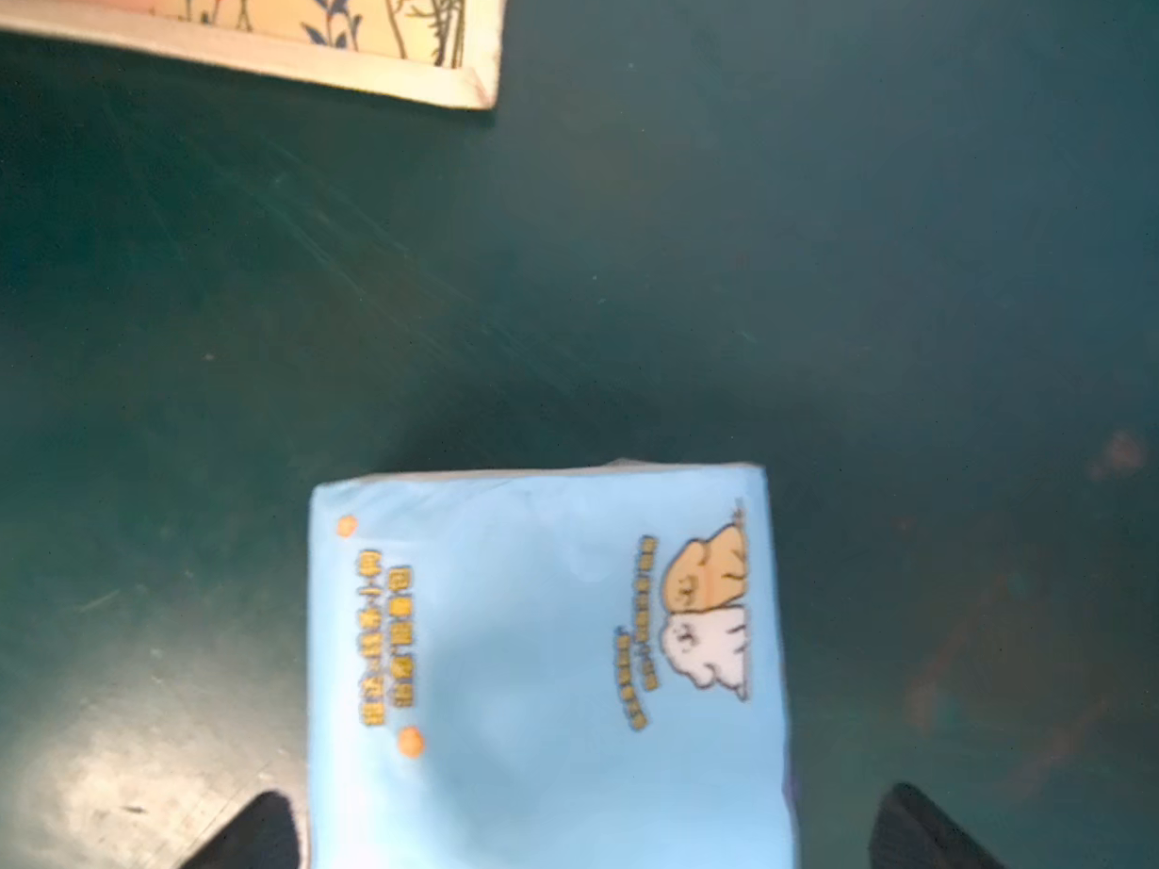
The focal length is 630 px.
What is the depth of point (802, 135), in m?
0.211
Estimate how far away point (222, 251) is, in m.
0.183
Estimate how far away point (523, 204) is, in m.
0.196
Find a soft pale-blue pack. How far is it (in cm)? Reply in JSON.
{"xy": [547, 722], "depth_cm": 11.8}
